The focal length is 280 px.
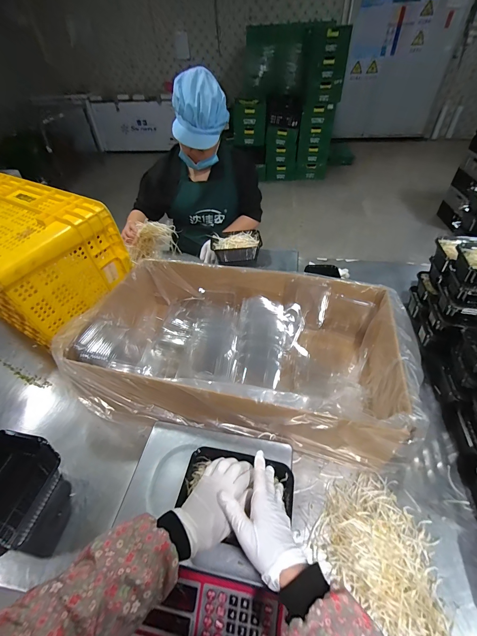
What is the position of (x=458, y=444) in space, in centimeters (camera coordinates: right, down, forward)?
(50.6, 29.1, 65.2)

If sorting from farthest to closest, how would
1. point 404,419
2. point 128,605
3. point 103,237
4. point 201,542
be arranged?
point 103,237 > point 404,419 > point 201,542 > point 128,605

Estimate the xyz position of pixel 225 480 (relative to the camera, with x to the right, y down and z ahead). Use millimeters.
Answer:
(-20, 257, 447)

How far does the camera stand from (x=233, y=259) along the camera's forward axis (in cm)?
100.2

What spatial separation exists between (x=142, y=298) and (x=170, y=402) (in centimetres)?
42.0

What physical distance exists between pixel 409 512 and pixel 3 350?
114.7cm

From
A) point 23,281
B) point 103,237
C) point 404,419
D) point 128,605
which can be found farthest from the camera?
point 103,237

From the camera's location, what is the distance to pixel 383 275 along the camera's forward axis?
1.134 m

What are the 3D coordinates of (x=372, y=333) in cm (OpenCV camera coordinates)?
(36.3, 4.1, 76.8)

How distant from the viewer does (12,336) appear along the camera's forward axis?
3.015 ft

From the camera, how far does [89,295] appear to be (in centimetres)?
79.7

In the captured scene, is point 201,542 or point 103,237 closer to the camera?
point 201,542

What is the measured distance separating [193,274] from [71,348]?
40.7 cm

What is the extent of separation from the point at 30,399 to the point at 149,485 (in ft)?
1.548

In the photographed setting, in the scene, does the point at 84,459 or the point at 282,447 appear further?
the point at 84,459

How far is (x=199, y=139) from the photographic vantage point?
3.049 feet

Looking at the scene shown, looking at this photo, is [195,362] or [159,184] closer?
[195,362]

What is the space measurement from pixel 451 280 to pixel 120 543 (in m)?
0.882

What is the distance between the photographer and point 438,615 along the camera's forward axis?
465 millimetres

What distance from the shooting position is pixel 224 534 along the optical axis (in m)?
0.401

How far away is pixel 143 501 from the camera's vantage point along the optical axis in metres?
0.521

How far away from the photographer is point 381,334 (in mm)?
727

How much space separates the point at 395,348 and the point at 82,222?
31.12 inches
